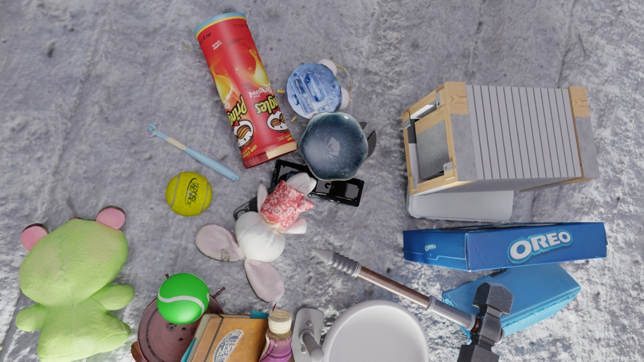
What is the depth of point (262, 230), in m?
0.640
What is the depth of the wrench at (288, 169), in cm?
74.6
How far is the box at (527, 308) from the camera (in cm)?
82.5
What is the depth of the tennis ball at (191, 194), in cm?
67.1
